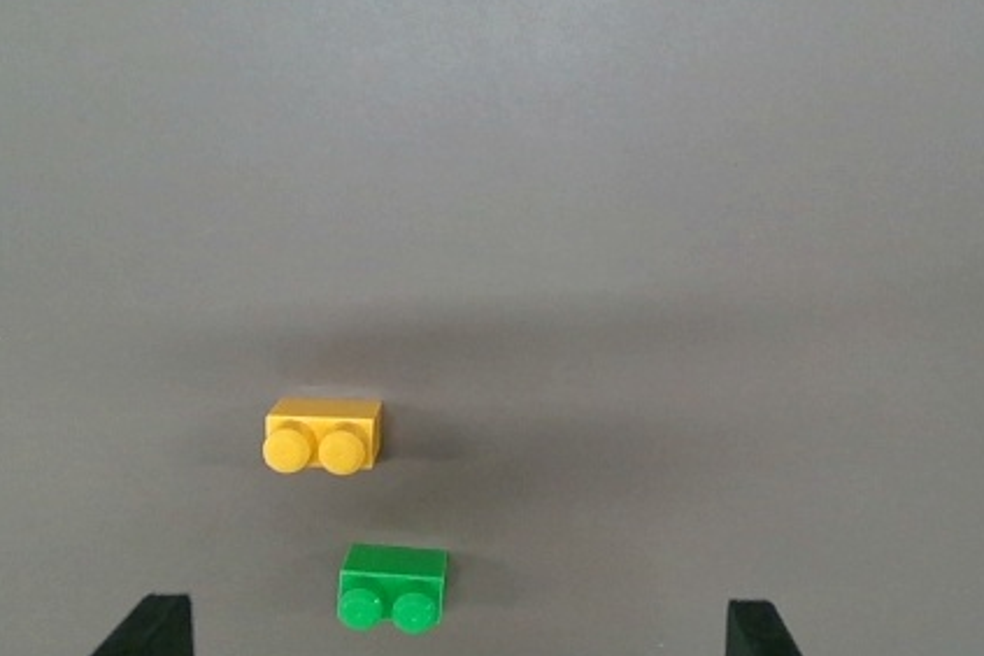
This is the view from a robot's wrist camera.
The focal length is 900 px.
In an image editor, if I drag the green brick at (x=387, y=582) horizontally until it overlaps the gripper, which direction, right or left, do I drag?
right
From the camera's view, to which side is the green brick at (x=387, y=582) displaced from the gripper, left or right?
left
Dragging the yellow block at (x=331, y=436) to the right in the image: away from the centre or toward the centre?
toward the centre
